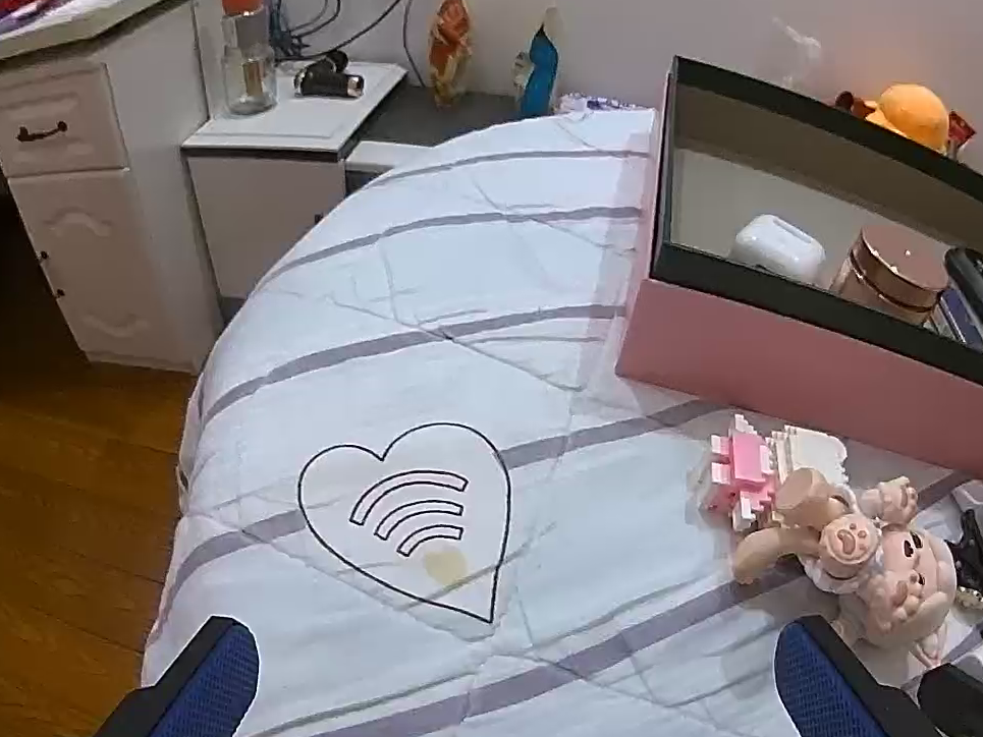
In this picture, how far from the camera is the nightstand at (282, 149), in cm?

87 centimeters

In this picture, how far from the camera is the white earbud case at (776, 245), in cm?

26 centimeters

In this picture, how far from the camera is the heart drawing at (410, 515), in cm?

18 centimeters

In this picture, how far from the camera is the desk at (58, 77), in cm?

61 centimeters

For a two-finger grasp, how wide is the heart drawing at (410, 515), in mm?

66 millimeters

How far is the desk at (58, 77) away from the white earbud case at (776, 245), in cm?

95 centimeters

